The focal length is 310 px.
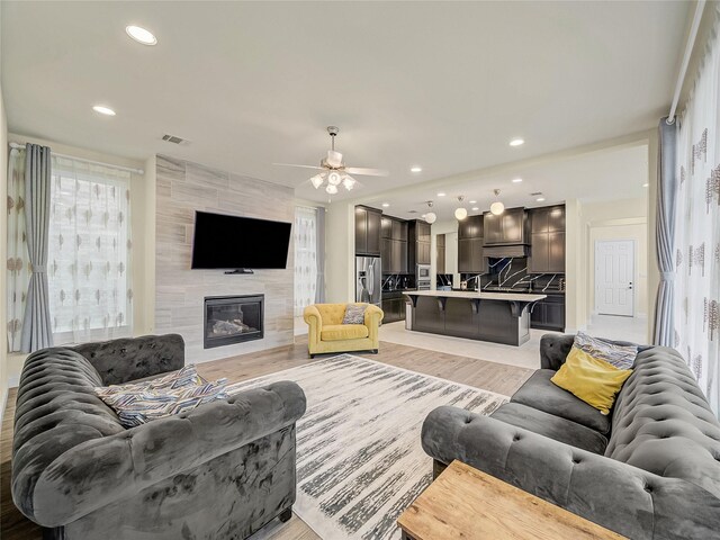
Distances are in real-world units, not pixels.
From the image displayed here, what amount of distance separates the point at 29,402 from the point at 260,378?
2626 mm

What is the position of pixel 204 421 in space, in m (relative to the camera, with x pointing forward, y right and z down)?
(1.28, -0.64, 0.62)

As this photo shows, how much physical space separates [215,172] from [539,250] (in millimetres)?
6881

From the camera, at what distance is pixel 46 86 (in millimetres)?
2584

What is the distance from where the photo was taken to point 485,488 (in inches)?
41.1

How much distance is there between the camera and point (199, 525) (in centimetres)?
128

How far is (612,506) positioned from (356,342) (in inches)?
161

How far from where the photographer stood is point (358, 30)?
1.98m

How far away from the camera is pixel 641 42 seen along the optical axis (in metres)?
2.07

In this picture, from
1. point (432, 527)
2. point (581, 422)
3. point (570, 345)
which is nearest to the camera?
point (432, 527)

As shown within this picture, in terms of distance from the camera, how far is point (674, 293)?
3.01 meters

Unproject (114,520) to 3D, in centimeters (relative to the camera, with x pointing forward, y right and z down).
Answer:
(108, -85, 86)

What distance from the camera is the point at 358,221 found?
7.27 metres

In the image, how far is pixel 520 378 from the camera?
379 centimetres

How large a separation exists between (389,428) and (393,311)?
18.8 feet

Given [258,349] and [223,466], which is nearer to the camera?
[223,466]

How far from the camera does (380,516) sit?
167cm

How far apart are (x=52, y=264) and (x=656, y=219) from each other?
6.65m

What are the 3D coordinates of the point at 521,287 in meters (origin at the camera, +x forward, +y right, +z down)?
(7.65, 3.97, 0.43)

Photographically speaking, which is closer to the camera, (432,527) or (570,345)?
(432,527)

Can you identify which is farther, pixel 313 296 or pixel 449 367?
pixel 313 296

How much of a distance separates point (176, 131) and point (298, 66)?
6.31 feet

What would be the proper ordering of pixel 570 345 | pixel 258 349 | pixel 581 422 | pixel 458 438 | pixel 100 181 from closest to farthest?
pixel 458 438
pixel 581 422
pixel 570 345
pixel 100 181
pixel 258 349
